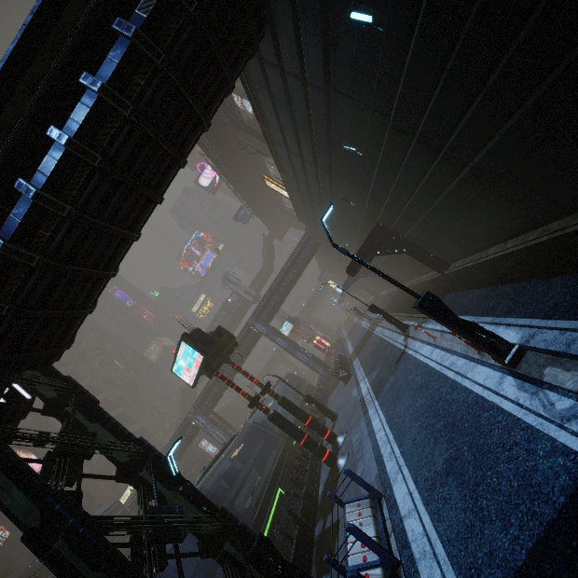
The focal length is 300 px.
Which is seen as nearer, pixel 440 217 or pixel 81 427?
pixel 81 427

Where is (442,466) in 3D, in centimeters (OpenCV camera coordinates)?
(359, 416, 695)

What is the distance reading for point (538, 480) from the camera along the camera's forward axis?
4.62m

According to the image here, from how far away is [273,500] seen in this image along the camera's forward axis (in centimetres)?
1399

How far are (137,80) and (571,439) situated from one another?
34.5 ft

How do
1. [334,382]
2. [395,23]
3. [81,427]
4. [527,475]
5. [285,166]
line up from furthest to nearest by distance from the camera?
1. [334,382]
2. [285,166]
3. [81,427]
4. [395,23]
5. [527,475]

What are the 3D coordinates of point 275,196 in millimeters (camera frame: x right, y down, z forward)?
(-2317, -15780, 50986)

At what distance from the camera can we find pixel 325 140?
1295 cm

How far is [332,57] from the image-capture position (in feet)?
28.8

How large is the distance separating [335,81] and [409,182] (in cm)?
474

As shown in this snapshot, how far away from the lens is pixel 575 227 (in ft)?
26.1

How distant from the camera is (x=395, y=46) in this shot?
724cm

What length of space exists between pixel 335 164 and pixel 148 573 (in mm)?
16088

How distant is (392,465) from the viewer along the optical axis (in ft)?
30.0

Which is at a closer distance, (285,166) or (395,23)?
(395,23)

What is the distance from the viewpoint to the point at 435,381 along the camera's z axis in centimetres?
995

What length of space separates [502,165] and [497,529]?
8.53 metres

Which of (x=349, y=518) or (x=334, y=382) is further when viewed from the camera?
(x=334, y=382)

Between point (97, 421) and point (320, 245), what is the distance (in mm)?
31822

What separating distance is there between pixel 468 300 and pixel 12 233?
46.3ft

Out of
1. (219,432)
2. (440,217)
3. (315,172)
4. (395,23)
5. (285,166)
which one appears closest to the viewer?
(395,23)

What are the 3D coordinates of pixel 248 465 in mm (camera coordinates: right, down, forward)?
(-2136, 9302, 15622)

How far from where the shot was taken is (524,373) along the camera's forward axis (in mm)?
6325
